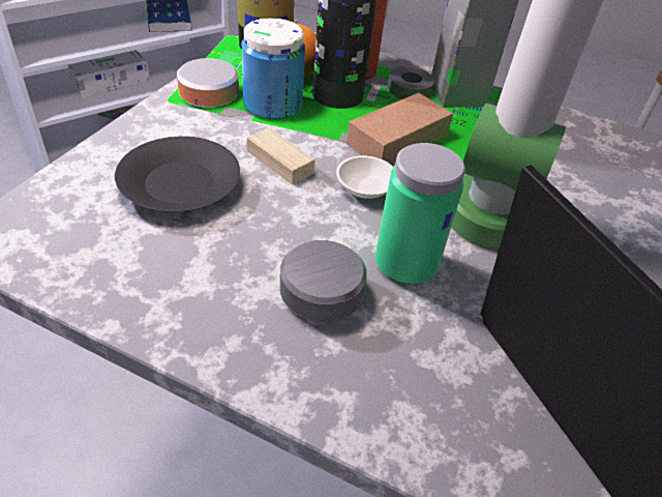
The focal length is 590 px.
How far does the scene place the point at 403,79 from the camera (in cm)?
90.6

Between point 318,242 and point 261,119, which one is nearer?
point 318,242

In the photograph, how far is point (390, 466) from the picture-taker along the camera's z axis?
47.0 cm

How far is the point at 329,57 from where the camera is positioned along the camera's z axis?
0.795 m

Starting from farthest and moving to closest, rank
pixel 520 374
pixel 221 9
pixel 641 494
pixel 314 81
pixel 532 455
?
pixel 221 9, pixel 314 81, pixel 520 374, pixel 532 455, pixel 641 494

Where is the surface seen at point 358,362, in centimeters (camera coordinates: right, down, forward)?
(2.5, 10.5, 53.8)

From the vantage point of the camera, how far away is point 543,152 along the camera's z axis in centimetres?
58.2

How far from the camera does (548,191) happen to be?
1.395ft

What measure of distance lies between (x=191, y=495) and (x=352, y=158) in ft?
2.855

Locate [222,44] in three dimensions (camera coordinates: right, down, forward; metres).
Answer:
(-0.176, -0.333, 0.957)

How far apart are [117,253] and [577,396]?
45.6 cm

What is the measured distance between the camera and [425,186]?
1.710 feet

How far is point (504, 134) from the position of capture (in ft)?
1.940

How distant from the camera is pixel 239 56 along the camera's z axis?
932mm

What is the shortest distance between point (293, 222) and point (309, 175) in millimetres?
88

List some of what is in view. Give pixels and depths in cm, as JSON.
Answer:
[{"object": "jar", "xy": [419, 211], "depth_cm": 53.8}, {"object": "bowl", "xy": [364, 176], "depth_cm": 73.1}, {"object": "plate", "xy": [177, 173], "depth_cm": 70.5}]

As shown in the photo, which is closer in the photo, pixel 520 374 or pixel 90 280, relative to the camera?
pixel 520 374

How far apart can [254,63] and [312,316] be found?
0.368 metres
